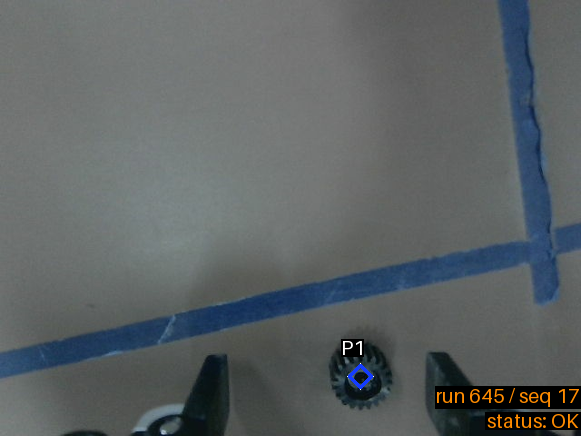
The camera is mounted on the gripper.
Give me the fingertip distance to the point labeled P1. Distance from the claw tips to the point labeled P1 is estimated at 13 millimeters.
